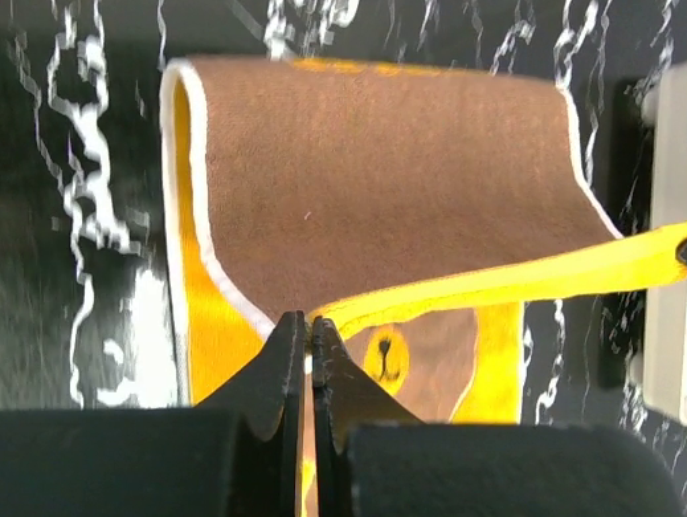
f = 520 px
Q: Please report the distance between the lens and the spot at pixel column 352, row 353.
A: Approx. 299 mm.
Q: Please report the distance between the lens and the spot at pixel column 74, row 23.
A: Approx. 212 mm.
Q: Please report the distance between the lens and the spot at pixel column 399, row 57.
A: Approx. 302 mm.
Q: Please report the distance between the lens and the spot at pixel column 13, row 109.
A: Approx. 203 mm.
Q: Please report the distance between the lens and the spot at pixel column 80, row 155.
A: Approx. 218 mm.
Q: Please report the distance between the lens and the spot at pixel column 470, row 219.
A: Approx. 279 mm.
